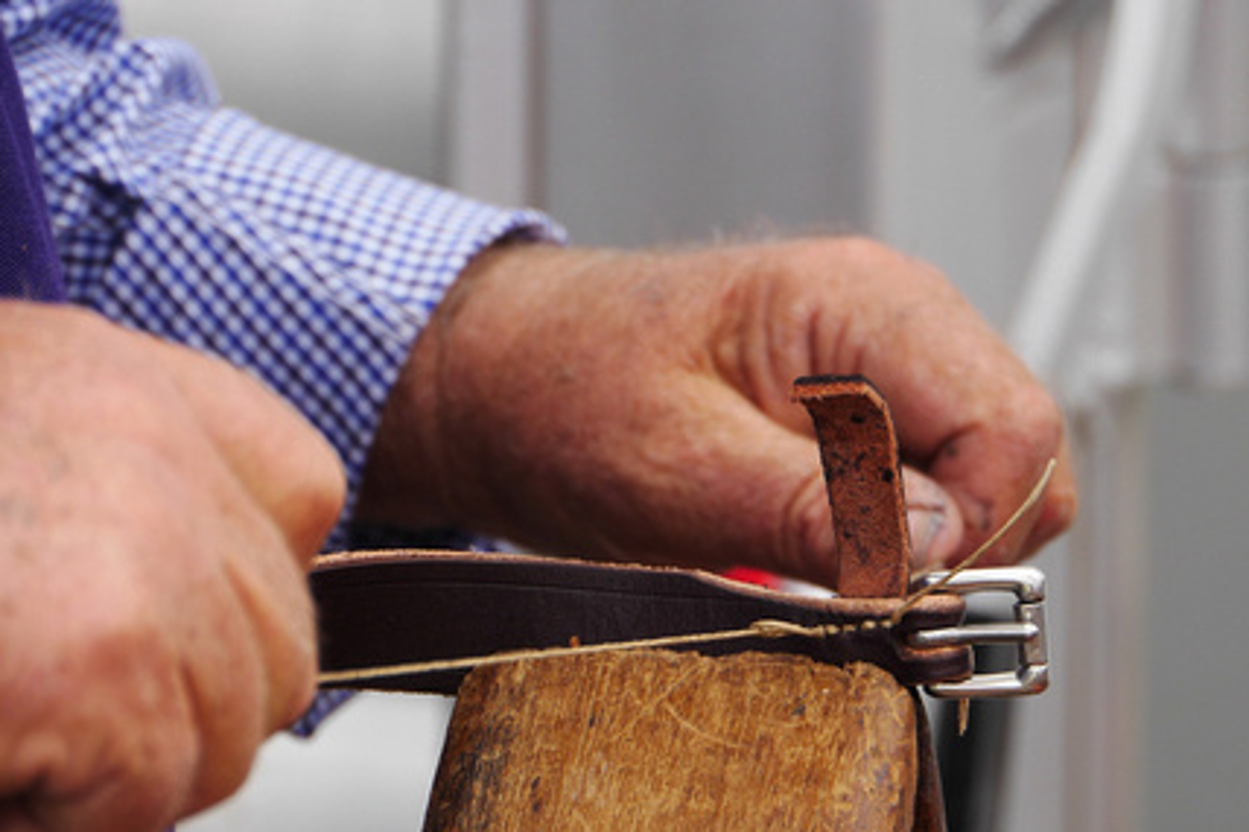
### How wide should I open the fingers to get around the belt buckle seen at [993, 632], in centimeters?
2.6

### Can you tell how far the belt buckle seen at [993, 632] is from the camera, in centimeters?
44.9

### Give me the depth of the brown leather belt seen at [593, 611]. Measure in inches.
18.3

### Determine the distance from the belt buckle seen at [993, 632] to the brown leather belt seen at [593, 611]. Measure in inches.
3.1

